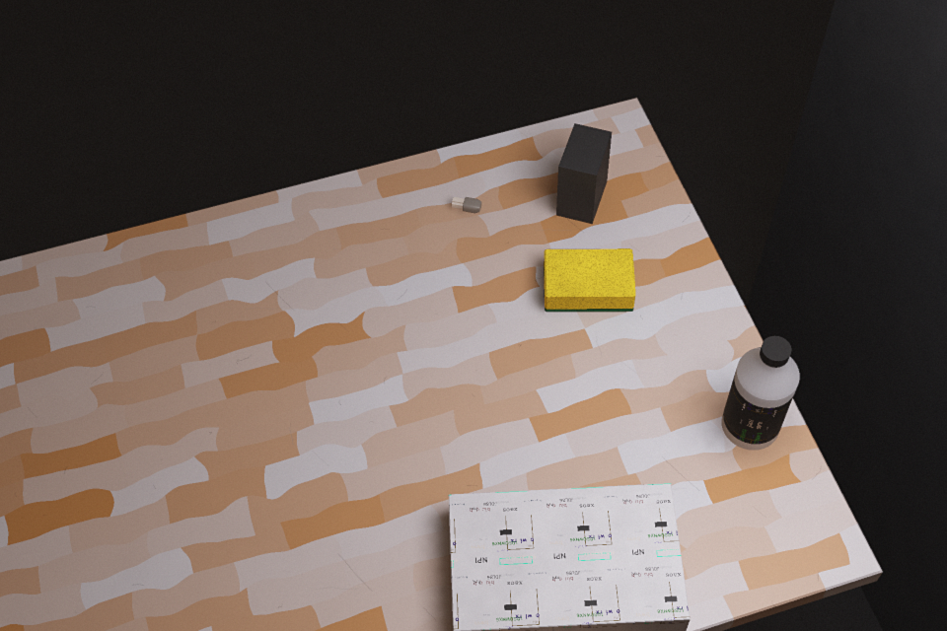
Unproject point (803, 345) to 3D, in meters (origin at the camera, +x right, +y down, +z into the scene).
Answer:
(0.552, 0.050, 2.069)

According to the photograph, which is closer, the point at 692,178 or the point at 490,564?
the point at 490,564

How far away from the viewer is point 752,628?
207.7cm

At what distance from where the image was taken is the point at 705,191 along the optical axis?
2.579 m

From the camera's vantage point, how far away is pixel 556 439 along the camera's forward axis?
1.397m

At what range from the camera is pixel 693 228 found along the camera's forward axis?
1.550 m

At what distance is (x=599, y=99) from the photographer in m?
2.727

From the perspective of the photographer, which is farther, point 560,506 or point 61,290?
point 61,290

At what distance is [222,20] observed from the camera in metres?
2.894

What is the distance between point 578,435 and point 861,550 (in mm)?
326

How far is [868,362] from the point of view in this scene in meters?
1.846

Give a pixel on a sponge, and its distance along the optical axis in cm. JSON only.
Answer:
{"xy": [589, 280], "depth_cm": 146.8}

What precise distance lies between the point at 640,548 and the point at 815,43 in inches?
72.61

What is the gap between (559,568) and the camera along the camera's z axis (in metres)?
1.270

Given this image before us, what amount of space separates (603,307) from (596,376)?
9.0cm

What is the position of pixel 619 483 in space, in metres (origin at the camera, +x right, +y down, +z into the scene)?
(0.160, 0.186, 1.365)

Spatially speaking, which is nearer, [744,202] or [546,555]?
[546,555]

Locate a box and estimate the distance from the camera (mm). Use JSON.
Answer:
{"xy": [583, 173], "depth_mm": 1480}

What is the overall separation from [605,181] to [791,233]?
1.782ft
